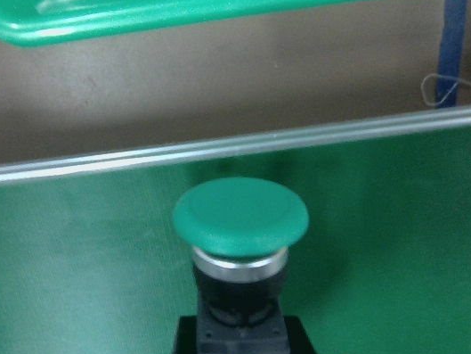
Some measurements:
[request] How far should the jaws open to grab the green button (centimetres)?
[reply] 4.3
